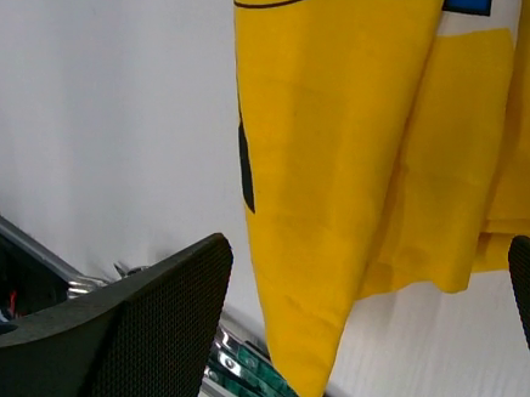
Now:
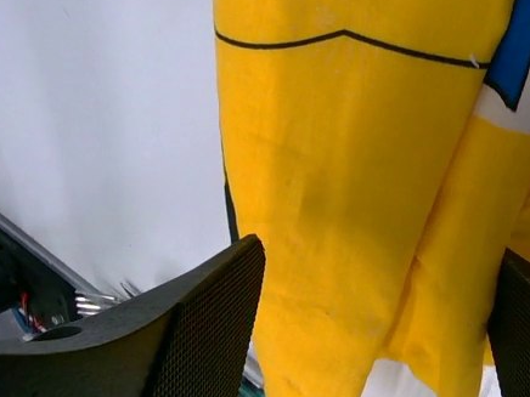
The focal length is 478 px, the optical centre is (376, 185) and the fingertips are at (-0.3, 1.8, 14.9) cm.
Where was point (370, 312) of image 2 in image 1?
[360, 215]
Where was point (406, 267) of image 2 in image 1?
[390, 167]
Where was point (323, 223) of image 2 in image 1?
[321, 143]
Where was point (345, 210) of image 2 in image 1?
[339, 127]
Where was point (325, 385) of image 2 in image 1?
[322, 294]
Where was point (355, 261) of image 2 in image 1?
[347, 171]
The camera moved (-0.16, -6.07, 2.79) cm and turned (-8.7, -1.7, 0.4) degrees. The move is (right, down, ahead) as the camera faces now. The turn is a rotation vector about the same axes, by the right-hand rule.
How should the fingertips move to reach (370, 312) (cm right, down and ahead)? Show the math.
In image 1: (360, 215)
Lens distortion: small
Without the rotation = (360, 215) rotated by (8.7, 1.7, -0.4) degrees = (374, 142)
Disparity in y = 142 - 312 = -170 px
Pixels from centre = 142 - 185 = -43 px
Depth = (focal length · move down - pixels from centre · move ahead) / disparity = (478 · (-6.07) - (-43) · 2.79) / (-170) = (-2901.46 - (-119.97)) / (-170) = -2781.49 / (-170) = 16.4 cm
Right of the camera = (x - centre x) · depth / focal length = (370 - 376) · 16.4 / 478 = -0.2 cm
Down from the camera = (y - centre y) · depth / focal length = (312 - 185) · 16.4 / 478 = 4.4 cm
Offset = (right, down, depth) - fingertips = (-0.2, 4.4, 16.4) - (-0.3, 1.8, 14.9) = (0.1, 2.6, 1.5) cm
Between the fingers? no
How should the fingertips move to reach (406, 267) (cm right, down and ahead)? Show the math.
In image 1: (390, 167)
Lens distortion: small
Without the rotation = (390, 167) rotated by (8.7, 1.7, -0.4) degrees = (404, 93)
Disparity in y = 93 - 267 = -174 px
Pixels from centre = 93 - 185 = -92 px
Depth = (focal length · move down - pixels from centre · move ahead) / disparity = (478 · (-6.07) - (-92) · 2.79) / (-174) = (-2901.46 - (-256.68)) / (-174) = -2644.78 / (-174) = 15.2 cm
Right of the camera = (x - centre x) · depth / focal length = (406 - 376) · 15.2 / 478 = 1.0 cm
Down from the camera = (y - centre y) · depth / focal length = (267 - 185) · 15.2 / 478 = 2.6 cm
Offset = (right, down, depth) - fingertips = (1.0, 2.6, 15.2) - (-0.3, 1.8, 14.9) = (1.3, 0.8, 0.3) cm
Between the fingers? yes
